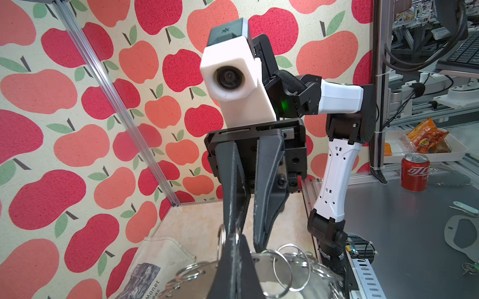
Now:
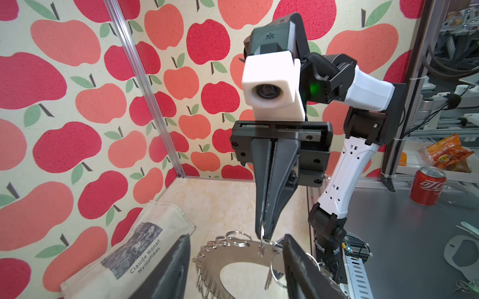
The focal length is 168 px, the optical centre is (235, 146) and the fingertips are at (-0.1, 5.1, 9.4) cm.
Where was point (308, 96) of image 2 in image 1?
[280, 112]
